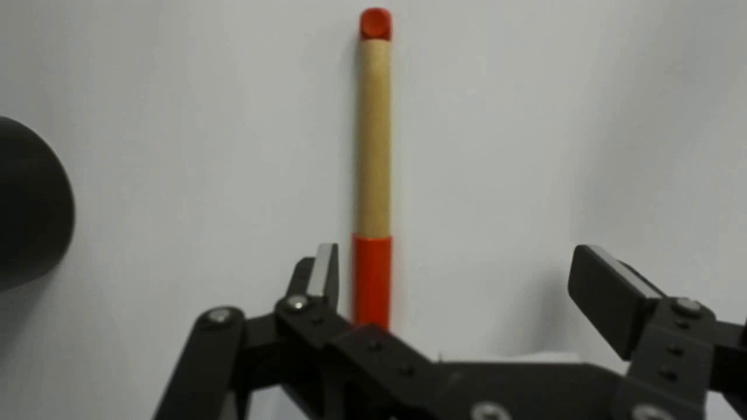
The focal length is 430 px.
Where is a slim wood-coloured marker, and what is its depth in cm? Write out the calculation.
Location: (374, 140)
Edge pixels: (356, 167), (391, 168)
Span in the image = sqrt((391 - 356)**2 + (168 - 167)**2) = 35 px
Physical span ~ 1.5 cm
Depth = focal length * physical span / span in the image = 430 * 1.5 / 35 = 18.4 cm
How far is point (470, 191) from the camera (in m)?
0.184
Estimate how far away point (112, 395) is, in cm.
22.8
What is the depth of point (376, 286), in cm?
18.1
